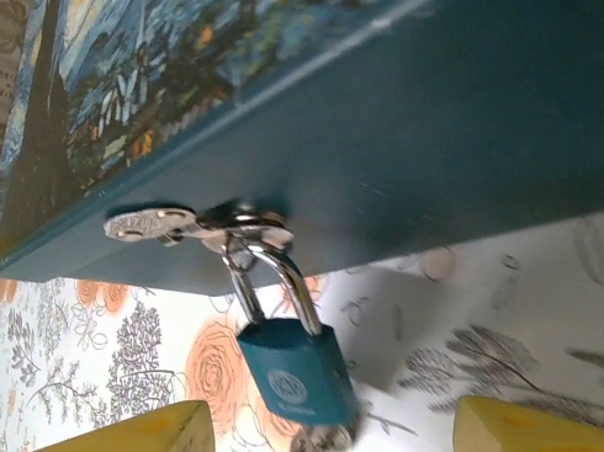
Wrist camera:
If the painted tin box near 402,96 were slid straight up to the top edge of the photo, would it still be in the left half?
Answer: No
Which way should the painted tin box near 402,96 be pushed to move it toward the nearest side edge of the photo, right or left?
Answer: Right
